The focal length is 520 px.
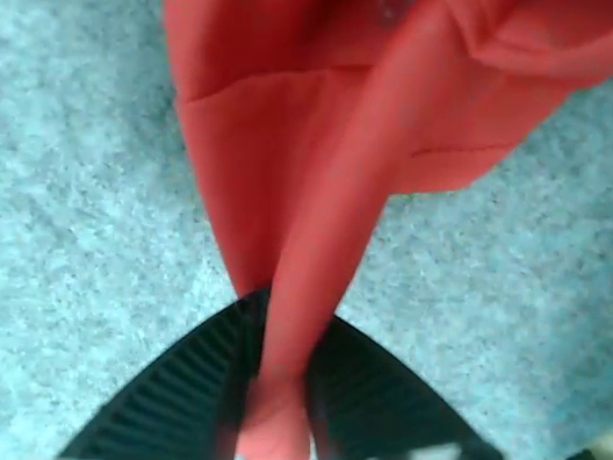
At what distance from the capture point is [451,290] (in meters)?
0.144

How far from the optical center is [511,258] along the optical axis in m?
0.140

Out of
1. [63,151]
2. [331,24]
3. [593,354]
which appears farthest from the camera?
[593,354]

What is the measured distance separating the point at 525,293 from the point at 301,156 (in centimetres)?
7.5

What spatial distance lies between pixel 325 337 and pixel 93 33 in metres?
0.086

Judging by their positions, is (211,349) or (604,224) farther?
(604,224)

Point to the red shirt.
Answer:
(321, 169)

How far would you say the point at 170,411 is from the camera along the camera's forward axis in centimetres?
9.2

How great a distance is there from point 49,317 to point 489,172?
0.410 feet

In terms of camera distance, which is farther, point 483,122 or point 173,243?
point 173,243

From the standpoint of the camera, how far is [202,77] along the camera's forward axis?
10.6 centimetres

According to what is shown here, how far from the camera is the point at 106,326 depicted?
14.9 centimetres

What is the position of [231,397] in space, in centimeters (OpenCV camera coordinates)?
(-1.5, 3.3, 10.4)

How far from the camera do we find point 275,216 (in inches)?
4.83

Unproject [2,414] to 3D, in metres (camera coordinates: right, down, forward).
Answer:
(-0.093, 0.056, 0.162)

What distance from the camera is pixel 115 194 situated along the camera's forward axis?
0.133 meters

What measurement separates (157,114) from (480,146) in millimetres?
75

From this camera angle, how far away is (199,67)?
10.5 centimetres
